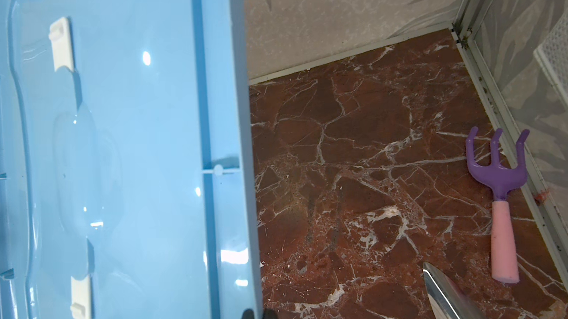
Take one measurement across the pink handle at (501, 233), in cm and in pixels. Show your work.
Real span ~ 10.3 cm
Endpoints: (500, 201), (505, 282)
Apparent span = sqrt((505 - 500)**2 + (282 - 201)**2) = 81 px
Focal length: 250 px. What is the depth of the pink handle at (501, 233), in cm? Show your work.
Depth = focal length * real span / apparent span = 250 * 10.3 / 81 = 31.8 cm
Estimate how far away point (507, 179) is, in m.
0.363
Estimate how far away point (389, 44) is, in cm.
52.1
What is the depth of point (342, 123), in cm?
49.1
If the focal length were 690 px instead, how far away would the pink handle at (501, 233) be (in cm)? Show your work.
Depth = focal length * real span / apparent span = 690 * 10.3 / 81 = 87.7 cm
